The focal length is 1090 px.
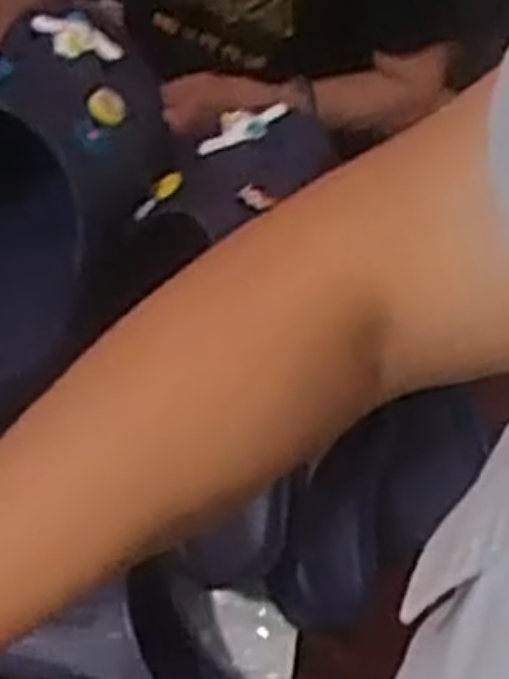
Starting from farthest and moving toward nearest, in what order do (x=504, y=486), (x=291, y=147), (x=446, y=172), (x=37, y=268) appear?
(x=291, y=147) → (x=37, y=268) → (x=446, y=172) → (x=504, y=486)

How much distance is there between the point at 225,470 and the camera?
38.4 cm

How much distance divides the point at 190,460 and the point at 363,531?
0.494 m

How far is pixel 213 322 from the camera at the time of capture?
1.247 ft

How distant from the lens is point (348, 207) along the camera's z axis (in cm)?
37.7

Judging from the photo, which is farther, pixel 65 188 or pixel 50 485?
pixel 65 188

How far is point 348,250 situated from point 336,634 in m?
0.502

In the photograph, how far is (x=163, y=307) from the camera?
0.394 metres

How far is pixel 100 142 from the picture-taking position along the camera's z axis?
71.7cm

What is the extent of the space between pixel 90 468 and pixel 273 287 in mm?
89

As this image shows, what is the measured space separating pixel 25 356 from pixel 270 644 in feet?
1.051

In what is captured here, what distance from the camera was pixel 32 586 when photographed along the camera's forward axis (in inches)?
14.79

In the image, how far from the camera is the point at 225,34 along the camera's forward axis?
3.965 ft

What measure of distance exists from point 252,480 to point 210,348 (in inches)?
1.99

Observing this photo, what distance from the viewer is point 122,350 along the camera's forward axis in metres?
0.391

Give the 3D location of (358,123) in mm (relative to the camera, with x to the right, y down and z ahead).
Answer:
(113, -231, 1217)

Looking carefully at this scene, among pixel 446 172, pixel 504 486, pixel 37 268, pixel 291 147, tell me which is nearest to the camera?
pixel 504 486

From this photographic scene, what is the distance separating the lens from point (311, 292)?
0.372m

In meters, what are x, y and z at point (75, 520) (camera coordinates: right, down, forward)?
(-0.063, 0.063, 0.376)

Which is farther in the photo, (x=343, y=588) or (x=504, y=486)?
(x=343, y=588)

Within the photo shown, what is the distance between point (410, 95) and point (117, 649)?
2.393ft

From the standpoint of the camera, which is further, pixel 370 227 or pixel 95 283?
pixel 95 283

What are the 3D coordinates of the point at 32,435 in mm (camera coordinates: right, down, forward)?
(-79, 34, 385)
